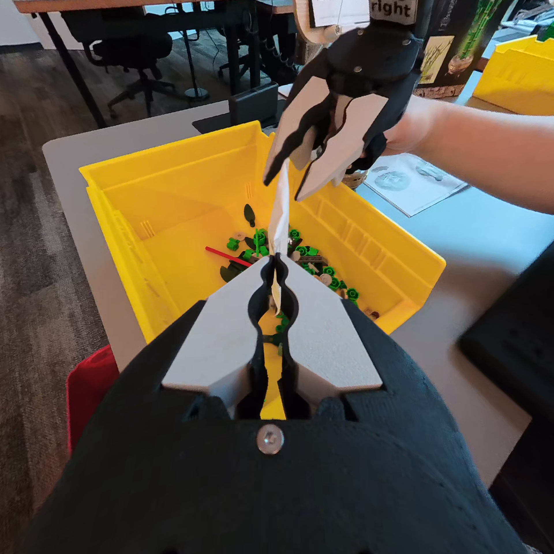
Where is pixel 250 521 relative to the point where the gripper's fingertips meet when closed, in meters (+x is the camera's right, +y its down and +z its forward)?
(-0.004, 0.056, -0.113)

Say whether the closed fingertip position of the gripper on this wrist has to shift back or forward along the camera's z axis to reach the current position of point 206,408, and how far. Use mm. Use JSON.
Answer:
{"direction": "back", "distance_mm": 94}

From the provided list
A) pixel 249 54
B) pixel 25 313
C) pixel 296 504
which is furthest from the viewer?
pixel 249 54

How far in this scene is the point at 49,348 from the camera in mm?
917

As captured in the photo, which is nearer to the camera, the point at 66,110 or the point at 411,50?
the point at 411,50

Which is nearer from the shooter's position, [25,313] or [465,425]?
[465,425]

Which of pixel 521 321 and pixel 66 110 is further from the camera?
pixel 66 110

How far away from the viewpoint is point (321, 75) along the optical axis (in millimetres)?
199

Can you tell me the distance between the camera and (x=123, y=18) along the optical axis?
1.12 meters

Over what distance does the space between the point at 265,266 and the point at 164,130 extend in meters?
0.52

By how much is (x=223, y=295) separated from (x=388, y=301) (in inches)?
7.88

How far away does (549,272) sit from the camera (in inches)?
11.36

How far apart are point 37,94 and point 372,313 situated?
3.44 metres

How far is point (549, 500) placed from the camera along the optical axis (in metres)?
0.24

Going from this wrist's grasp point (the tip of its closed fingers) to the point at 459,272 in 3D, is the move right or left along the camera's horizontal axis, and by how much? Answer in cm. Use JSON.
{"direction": "right", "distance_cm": 24.3}

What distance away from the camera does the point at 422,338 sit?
0.840 ft

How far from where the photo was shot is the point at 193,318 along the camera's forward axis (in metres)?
0.09

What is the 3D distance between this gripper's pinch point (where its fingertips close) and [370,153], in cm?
15.7

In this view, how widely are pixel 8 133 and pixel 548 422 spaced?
3012mm

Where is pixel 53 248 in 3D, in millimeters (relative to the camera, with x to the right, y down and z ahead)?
(-1139, -144, 1186)

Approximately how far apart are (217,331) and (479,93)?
0.95 m

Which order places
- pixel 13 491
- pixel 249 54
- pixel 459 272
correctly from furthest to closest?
pixel 249 54 > pixel 13 491 > pixel 459 272

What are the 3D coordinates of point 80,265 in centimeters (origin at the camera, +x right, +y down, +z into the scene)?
(-96.0, -5.4, 113.4)

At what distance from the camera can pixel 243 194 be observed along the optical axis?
0.36 meters

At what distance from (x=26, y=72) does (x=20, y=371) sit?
3.33m

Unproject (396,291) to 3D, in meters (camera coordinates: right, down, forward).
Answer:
(0.117, 0.014, 0.228)

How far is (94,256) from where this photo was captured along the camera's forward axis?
0.986 ft
